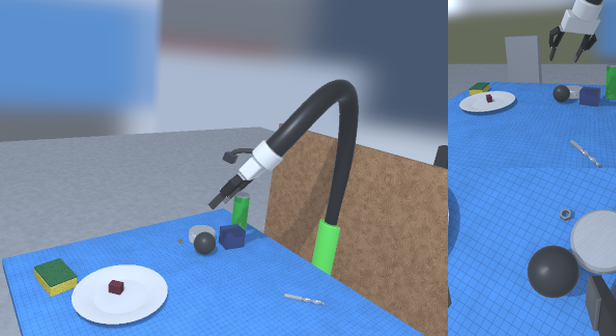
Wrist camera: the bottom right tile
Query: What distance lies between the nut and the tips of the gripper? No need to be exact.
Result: Distance is 21 cm.
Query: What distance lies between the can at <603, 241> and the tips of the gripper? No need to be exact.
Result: Distance is 17 cm.
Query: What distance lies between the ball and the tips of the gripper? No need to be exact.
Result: Distance is 11 cm.
